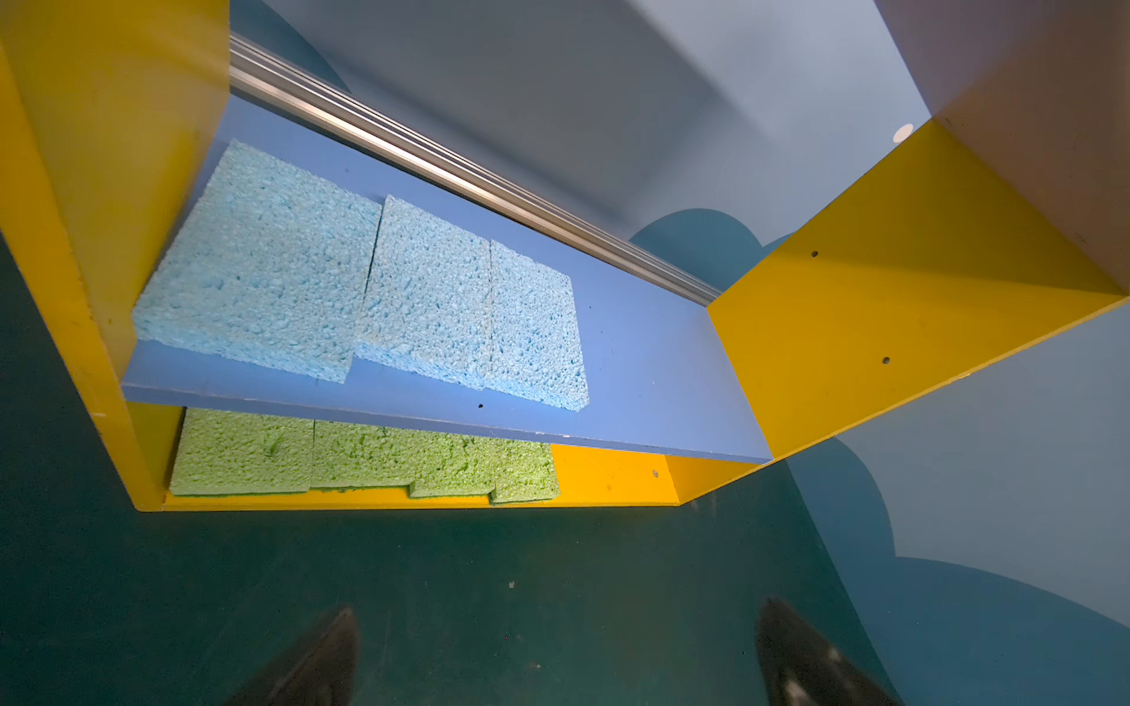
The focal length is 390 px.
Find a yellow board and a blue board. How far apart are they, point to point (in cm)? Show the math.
Yellow board: pixel (927, 275), depth ≈ 33.6 cm
Blue board: pixel (668, 403), depth ≈ 35.4 cm
Difference across the image ≈ 23.8 cm
Depth difference = 35.4 - 33.6 = 1.8 cm
Straight-line distance = sqrt(difference across the image^2 + depth difference^2) = sqrt(23.8^2 + 1.8^2) = 23.9 cm
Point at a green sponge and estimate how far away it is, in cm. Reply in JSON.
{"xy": [362, 457], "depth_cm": 28.9}
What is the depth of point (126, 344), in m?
0.146
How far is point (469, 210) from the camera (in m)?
0.314
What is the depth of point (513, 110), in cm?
45.4
